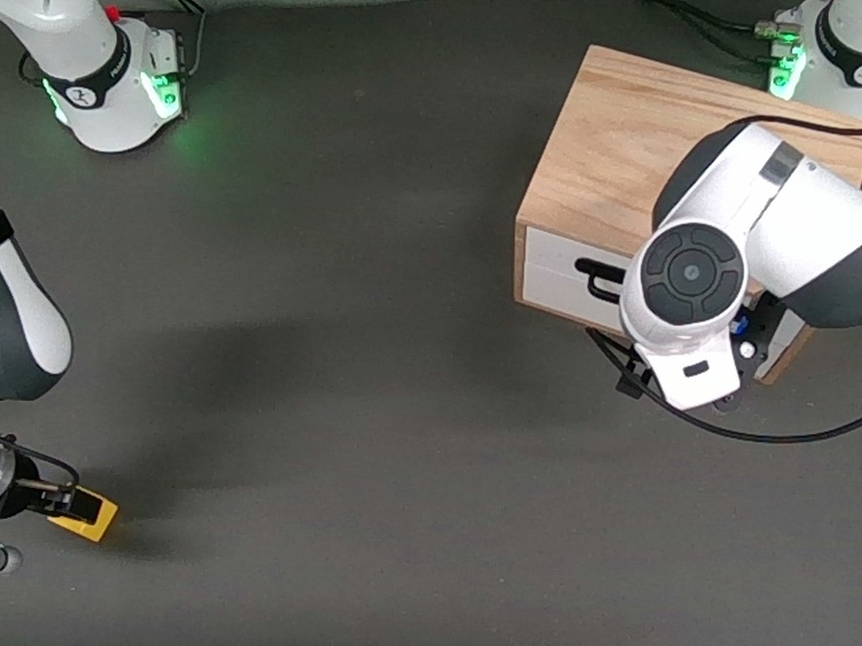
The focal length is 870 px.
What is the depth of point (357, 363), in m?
1.14
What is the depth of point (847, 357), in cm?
110.8
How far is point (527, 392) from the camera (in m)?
1.11
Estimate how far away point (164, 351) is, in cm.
115.1
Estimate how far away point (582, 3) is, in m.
1.32
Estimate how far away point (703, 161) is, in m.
0.63
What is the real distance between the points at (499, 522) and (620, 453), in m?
0.17
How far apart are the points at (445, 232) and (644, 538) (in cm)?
48.7
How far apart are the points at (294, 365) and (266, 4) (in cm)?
60.5
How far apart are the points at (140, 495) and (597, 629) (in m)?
0.58
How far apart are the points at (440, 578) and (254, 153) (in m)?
0.67
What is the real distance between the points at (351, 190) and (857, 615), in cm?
83.9
